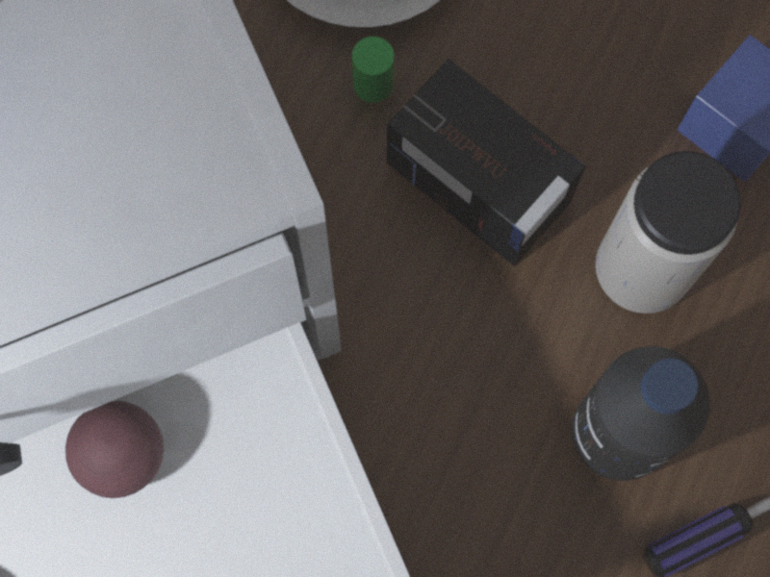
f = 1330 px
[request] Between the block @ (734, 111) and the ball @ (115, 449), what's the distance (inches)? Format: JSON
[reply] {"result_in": 18.6}
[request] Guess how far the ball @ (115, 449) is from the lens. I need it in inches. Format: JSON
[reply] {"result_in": 32.9}
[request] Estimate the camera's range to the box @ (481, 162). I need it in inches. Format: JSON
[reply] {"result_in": 35.1}
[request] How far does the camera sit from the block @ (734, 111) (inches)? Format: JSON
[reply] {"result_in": 36.1}
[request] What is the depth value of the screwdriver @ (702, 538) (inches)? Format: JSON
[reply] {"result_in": 34.6}
